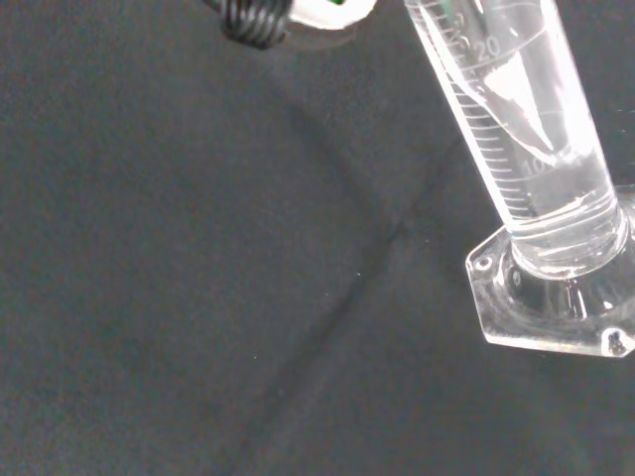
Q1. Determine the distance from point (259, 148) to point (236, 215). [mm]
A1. Roughly 30 millimeters.

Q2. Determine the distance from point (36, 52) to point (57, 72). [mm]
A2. Roughly 9 millimeters.

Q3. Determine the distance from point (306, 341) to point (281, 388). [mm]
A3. Roughly 22 millimeters.

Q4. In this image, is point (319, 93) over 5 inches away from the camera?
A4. yes

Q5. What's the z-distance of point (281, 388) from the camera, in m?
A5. It's 0.253 meters away.

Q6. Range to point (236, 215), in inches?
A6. Looks like 9.6 inches.

